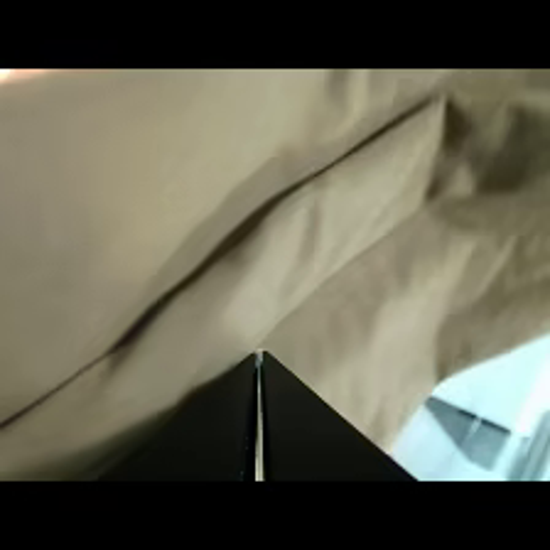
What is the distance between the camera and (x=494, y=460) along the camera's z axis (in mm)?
462

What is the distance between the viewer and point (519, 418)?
492 millimetres
